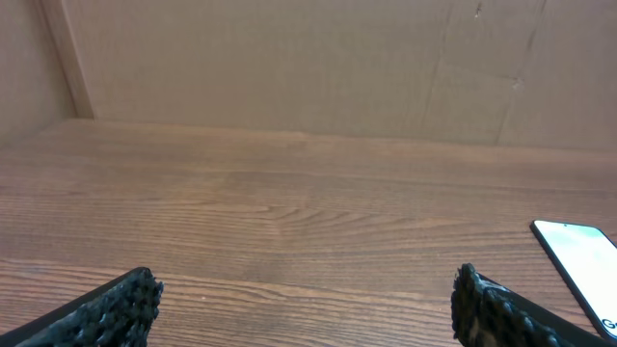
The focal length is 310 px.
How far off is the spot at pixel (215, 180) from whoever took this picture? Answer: 0.456 m
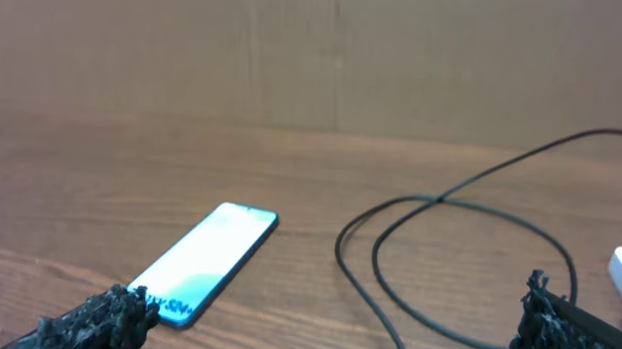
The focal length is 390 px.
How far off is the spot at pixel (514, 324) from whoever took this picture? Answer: 0.297 m
